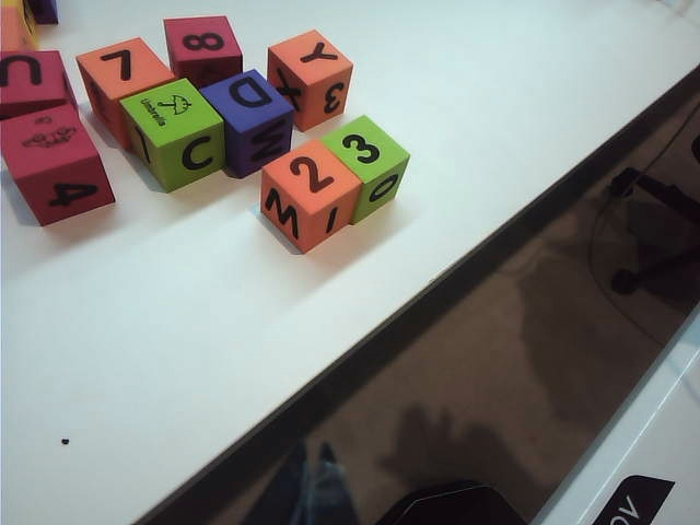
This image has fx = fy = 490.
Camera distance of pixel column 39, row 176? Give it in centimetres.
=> 30.8 cm
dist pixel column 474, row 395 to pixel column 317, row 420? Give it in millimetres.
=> 361 mm
